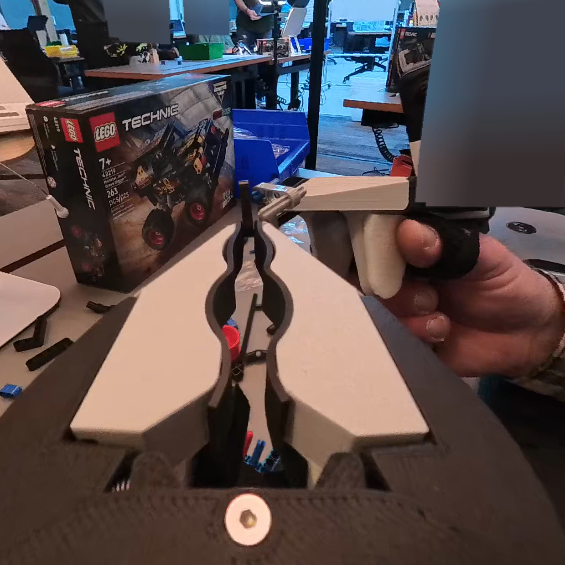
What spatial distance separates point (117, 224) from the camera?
35.5 centimetres

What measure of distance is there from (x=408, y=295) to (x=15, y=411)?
187mm

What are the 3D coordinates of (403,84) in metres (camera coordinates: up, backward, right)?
(0.134, -0.247, 0.080)

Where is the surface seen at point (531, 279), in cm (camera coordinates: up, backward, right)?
(0.3, -21.6, 13.6)

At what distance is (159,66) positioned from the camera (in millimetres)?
2317

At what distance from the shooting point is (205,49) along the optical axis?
266.9 cm

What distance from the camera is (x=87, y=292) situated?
39.6cm

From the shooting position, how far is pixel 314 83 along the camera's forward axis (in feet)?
4.850

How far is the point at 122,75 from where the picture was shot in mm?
2124

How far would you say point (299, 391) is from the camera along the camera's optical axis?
0.238 feet

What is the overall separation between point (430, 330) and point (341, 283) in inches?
5.23

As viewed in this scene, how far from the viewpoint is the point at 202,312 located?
89 millimetres

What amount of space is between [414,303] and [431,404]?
0.474 ft

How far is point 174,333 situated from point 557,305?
0.228m

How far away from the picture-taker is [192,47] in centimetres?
267.4

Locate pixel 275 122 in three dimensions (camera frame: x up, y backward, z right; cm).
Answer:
(31.8, -71.1, -1.6)

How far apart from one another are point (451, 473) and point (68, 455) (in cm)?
6.2

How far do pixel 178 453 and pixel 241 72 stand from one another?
3.136 m
